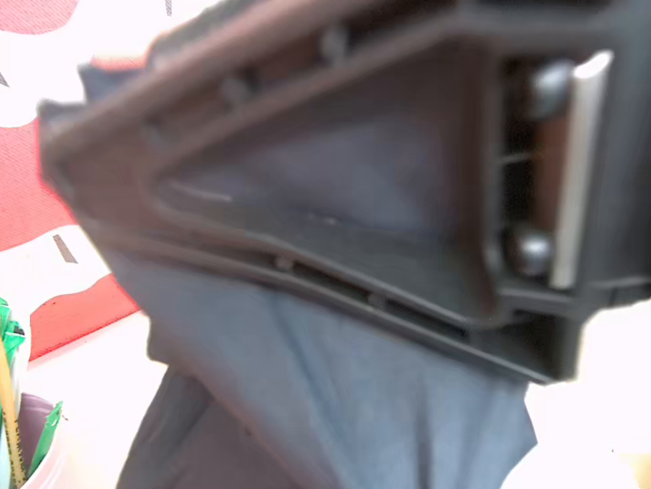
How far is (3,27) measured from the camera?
1.605 ft

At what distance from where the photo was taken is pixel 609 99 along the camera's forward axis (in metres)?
0.041

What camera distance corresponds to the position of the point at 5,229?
570mm

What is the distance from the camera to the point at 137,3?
1.765 ft

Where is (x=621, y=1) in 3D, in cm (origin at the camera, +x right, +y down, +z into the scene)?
(2.8, -2.1, 3.6)

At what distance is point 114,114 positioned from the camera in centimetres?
6.3

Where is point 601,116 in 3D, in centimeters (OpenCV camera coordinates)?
(3.0, -1.3, 4.3)

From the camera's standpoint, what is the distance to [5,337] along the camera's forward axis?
37.3 cm

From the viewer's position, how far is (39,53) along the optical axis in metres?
0.513

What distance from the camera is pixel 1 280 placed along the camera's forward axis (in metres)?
0.591

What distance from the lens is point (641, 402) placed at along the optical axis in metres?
0.501
